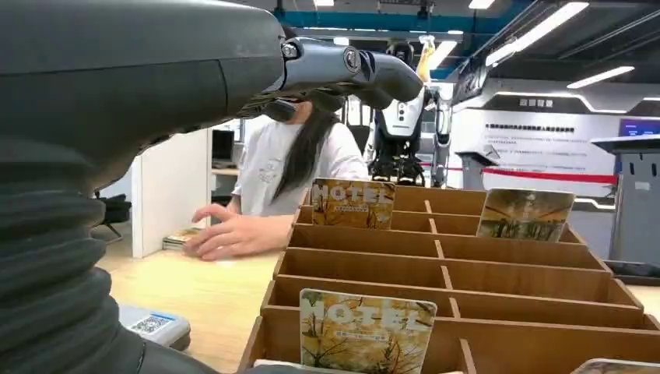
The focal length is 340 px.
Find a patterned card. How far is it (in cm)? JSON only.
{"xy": [351, 202], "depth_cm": 22.3}
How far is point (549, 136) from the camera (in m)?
4.955
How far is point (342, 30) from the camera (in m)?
3.536
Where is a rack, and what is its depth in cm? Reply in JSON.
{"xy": [539, 313], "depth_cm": 16.7}
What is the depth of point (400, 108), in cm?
190.6
